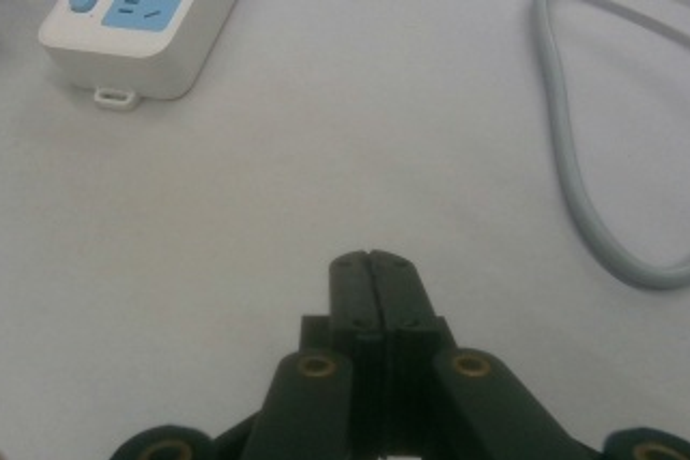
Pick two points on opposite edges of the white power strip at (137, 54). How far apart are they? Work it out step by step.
Actual size ≈ 7.1 cm
Opposite edges: (50, 54), (205, 54)
Apparent size = 205 − 50 = 155 px
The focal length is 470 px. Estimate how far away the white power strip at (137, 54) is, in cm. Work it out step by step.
Depth = focal length × actual size / apparent size = 470 × 7.1 / 155 = 21.5 cm
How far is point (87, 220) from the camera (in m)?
0.21
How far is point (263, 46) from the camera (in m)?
0.24
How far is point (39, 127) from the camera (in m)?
0.23
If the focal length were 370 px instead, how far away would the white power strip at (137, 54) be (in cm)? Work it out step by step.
Depth = focal length × actual size / apparent size = 370 × 7.1 / 155 = 16.9 cm
